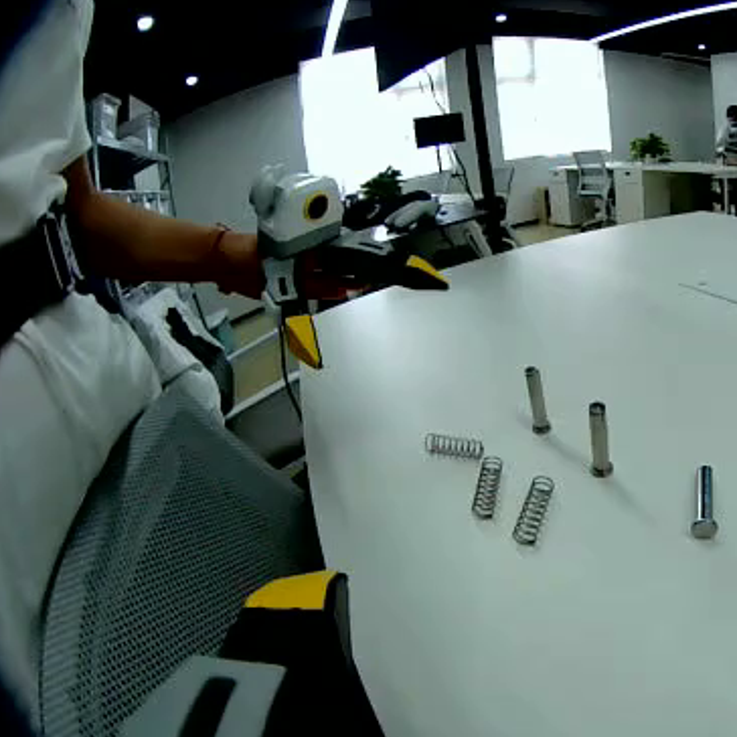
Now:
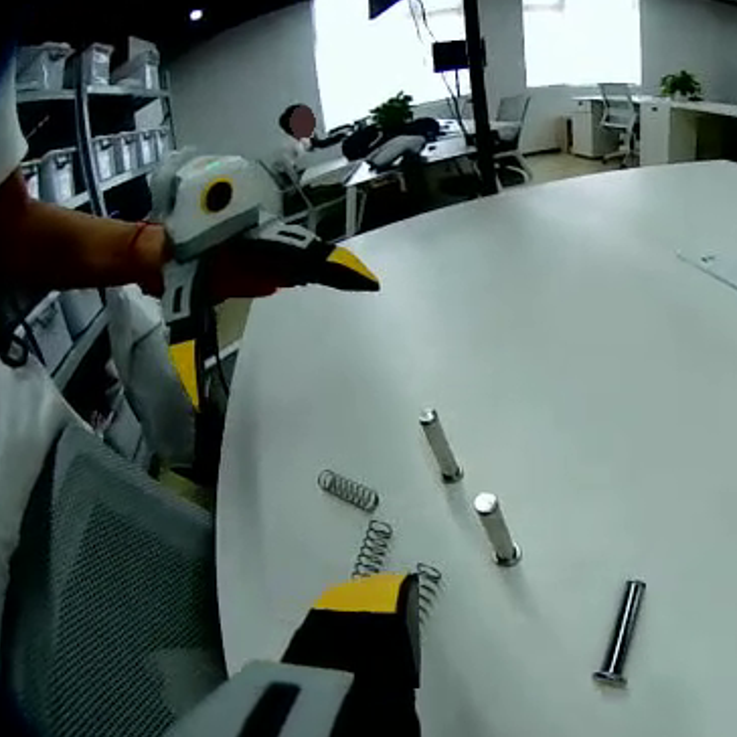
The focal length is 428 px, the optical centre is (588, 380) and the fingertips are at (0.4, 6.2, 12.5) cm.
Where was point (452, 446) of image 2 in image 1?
[544, 401]
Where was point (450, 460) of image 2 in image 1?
[543, 414]
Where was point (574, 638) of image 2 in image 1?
[665, 516]
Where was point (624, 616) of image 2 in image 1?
[701, 488]
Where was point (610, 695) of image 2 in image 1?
[701, 545]
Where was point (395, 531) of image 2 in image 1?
[504, 467]
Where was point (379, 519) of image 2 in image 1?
[488, 462]
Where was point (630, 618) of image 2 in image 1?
[706, 489]
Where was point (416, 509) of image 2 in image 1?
[517, 452]
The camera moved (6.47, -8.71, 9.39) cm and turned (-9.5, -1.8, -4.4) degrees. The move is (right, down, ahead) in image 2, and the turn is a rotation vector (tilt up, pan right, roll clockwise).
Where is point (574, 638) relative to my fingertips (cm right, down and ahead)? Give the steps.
Same point in image 1: (665, 516)
Lens distortion: too large to triangulate
Depth: about 19.4 cm
Right of the camera: about -0.8 cm
Down from the camera: about 13.4 cm
From the fingertips = (right, down, depth) - fingertips = (-0.8, 13.4, 19.4) - (0.4, 6.2, 12.5) = (-1.2, 7.2, 6.9) cm
Between the fingers? no
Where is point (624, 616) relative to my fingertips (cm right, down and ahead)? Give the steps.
Same point in image 1: (701, 488)
Lens distortion: too large to triangulate
Depth: about 19.6 cm
Right of the camera: about 1.9 cm
Down from the camera: about 12.1 cm
From the fingertips = (right, down, depth) - fingertips = (1.9, 12.1, 19.6) - (0.4, 6.2, 12.5) = (1.5, 5.9, 7.1) cm
Between the fingers? no
